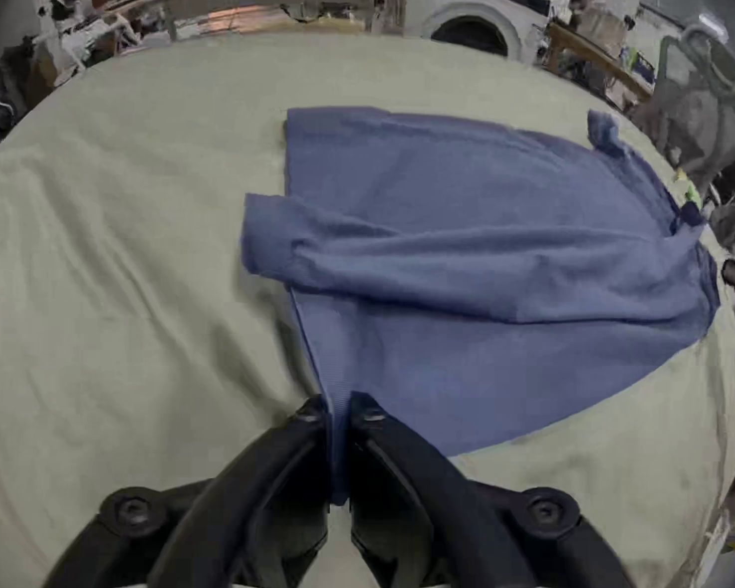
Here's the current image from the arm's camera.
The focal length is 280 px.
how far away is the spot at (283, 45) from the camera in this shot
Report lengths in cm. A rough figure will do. 36 cm
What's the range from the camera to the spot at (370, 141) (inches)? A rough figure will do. 8 in
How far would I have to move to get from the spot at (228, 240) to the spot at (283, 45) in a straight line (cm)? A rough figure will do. 47 cm
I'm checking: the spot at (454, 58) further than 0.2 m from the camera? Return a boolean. true
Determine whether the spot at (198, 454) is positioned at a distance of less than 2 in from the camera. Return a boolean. false
